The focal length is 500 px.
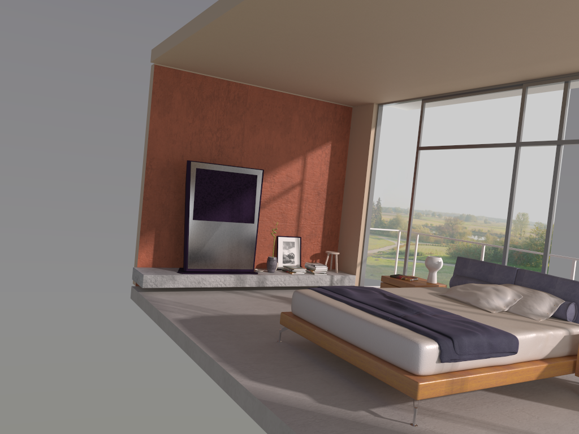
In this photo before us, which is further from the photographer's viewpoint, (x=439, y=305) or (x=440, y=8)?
(x=439, y=305)

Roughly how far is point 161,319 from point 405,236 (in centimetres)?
2035

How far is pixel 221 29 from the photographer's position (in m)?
5.22

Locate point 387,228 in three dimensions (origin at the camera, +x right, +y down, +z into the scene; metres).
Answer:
(4.86, 0.55, 24.98)

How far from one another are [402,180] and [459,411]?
852 inches

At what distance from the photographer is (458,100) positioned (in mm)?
7476

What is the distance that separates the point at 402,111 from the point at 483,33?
68.2 ft

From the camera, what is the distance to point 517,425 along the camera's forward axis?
12.1 ft

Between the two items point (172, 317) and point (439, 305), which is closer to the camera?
point (439, 305)

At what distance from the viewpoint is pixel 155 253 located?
23.8 ft

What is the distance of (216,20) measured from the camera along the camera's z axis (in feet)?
16.3

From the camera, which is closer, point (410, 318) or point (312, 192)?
point (410, 318)

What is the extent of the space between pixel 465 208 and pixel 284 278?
61.6ft

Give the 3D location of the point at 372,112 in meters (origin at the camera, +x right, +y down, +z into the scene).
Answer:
(1.37, -1.74, 8.32)

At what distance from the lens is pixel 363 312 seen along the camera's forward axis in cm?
436

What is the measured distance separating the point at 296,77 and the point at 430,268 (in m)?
3.18

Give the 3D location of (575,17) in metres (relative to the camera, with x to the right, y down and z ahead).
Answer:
(2.29, -1.60, 4.01)

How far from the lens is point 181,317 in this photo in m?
5.71

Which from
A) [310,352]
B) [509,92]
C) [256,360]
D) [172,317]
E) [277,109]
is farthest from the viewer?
[277,109]

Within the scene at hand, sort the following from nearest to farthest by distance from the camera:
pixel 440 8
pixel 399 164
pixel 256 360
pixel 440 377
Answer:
pixel 440 377
pixel 440 8
pixel 256 360
pixel 399 164

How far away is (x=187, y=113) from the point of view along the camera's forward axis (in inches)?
288

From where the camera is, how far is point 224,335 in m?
5.18

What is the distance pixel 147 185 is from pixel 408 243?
395cm
